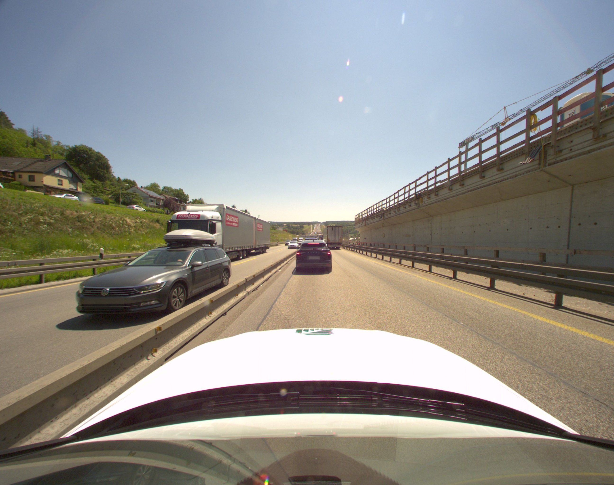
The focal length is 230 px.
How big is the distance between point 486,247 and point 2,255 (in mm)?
24130

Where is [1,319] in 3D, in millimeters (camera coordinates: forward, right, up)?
(4742, -6400, -1594)

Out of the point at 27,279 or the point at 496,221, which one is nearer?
the point at 27,279

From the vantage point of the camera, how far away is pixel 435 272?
10.6 metres

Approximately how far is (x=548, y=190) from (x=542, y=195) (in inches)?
10.4

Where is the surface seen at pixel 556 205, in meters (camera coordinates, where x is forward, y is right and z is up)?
(9.02, 9.63, 1.39)

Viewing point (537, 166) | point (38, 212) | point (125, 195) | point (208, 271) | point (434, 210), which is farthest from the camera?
point (125, 195)

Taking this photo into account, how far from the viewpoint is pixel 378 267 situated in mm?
12804

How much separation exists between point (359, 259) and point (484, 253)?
8125 mm

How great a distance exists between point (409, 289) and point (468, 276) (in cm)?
436

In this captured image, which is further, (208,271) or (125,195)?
(125,195)

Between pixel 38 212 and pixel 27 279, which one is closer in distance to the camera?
pixel 27 279

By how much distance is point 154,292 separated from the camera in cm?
518

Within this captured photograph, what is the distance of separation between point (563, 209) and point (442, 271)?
15.8 feet

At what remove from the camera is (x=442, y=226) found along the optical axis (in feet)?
56.3

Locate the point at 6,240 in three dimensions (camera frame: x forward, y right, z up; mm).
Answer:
(16682, -22142, 49)

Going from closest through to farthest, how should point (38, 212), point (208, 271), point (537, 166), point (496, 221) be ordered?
1. point (208, 271)
2. point (537, 166)
3. point (496, 221)
4. point (38, 212)

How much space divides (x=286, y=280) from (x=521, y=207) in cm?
1120

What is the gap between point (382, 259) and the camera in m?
18.5

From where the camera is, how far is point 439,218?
1754 cm

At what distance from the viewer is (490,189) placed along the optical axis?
1122 cm

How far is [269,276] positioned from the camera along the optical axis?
9919 millimetres

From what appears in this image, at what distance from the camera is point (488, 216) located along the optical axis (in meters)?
12.6
